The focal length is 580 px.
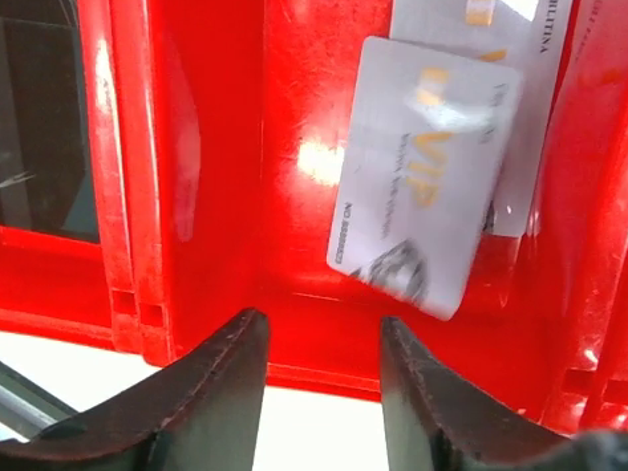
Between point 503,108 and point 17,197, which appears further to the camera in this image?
point 17,197

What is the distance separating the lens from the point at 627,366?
130 mm

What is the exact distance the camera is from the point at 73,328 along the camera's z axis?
0.715 ft

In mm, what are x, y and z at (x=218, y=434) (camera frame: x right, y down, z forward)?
(-16, 34, 96)

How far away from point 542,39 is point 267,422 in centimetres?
20.0

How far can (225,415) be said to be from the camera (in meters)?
0.101

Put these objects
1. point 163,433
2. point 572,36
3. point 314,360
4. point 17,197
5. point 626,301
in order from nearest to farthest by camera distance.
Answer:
point 163,433, point 626,301, point 572,36, point 314,360, point 17,197

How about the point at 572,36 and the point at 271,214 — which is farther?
the point at 271,214

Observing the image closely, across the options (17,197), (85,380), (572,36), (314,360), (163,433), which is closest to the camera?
(163,433)

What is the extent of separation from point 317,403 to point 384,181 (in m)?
0.111

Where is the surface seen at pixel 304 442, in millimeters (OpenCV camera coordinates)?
(-4, 99, 270)

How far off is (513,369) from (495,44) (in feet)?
0.357

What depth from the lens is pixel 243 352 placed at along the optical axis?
12.0cm

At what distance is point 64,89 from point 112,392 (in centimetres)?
14.8

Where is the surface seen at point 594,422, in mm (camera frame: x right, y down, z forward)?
(70, 47, 138)

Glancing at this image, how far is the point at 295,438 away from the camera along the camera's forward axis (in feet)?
0.886

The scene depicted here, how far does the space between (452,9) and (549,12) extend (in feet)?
0.098

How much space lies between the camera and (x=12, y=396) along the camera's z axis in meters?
0.306

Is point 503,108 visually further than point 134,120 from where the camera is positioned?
Yes

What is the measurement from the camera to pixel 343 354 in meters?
0.203

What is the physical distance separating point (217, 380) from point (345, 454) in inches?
7.44

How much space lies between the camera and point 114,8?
5.15 inches

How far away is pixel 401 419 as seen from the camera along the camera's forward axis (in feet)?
0.304
